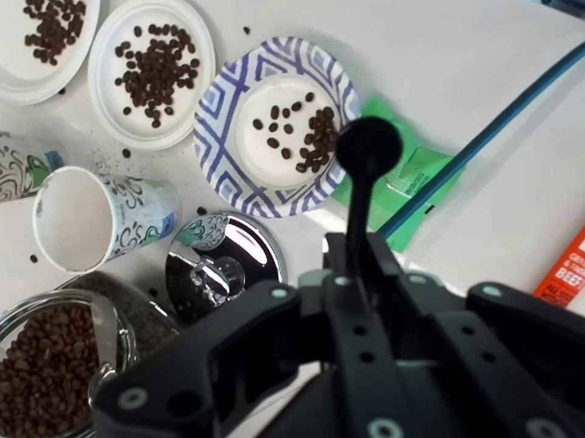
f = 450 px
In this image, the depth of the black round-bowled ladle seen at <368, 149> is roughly 0.143 m.
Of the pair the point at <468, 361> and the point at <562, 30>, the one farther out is the point at <562, 30>.
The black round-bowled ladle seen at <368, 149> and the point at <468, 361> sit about 0.074 m from each other.
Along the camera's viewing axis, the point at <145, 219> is 0.384 m out.
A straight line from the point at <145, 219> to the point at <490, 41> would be 0.309 m long.
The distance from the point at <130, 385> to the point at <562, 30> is 0.371 m.
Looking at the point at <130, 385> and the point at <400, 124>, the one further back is the point at <400, 124>.
